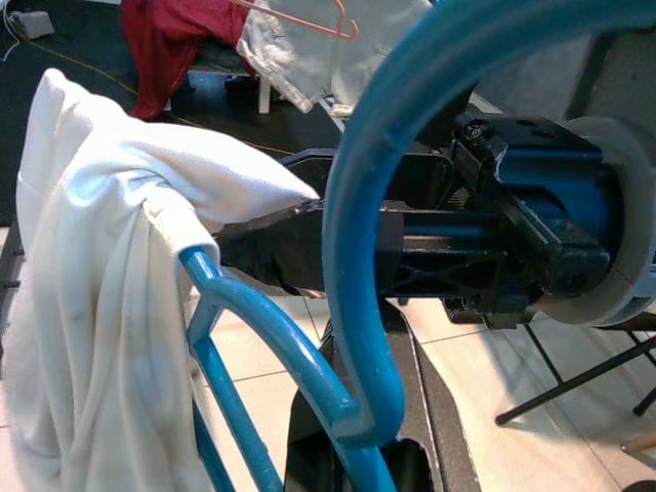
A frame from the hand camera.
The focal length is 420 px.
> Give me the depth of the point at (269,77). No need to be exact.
Around 861 mm.
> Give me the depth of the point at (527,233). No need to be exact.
Around 91 mm.
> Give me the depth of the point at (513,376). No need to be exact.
Around 949 mm.
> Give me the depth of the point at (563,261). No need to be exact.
Around 84 mm.
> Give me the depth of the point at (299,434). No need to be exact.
Around 67 mm.
